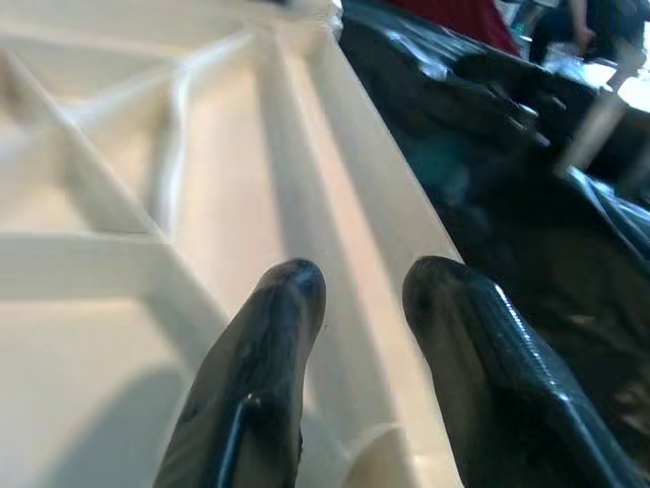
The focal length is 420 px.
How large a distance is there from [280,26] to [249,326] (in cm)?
22.5

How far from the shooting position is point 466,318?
68 millimetres

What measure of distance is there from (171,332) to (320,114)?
132mm

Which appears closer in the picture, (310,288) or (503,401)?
(503,401)

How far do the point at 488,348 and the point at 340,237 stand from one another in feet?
0.296

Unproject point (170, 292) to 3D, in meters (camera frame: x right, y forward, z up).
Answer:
(-0.048, 0.117, -0.016)

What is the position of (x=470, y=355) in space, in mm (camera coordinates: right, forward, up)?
(22, 64, -19)

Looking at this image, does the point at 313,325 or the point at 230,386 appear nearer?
the point at 230,386

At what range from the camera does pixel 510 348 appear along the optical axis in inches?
2.41

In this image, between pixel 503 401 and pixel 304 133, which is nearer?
pixel 503 401

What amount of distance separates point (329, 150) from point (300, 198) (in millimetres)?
32

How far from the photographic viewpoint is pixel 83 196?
5.07 inches

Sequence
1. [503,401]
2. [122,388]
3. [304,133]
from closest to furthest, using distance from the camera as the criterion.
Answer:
[503,401] < [122,388] < [304,133]

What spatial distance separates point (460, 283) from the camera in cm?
7.6

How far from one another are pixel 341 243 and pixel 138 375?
0.077 m

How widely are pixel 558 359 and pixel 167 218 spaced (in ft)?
0.362

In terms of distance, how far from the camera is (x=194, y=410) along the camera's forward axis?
59 mm

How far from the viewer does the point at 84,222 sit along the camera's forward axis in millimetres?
124

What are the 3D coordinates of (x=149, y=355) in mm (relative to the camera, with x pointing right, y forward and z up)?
(-50, 108, -32)

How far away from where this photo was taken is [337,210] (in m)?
0.157

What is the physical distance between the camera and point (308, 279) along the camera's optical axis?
0.086m

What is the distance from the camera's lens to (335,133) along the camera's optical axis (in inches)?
7.59

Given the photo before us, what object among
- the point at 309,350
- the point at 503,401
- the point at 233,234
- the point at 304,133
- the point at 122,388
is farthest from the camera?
the point at 304,133
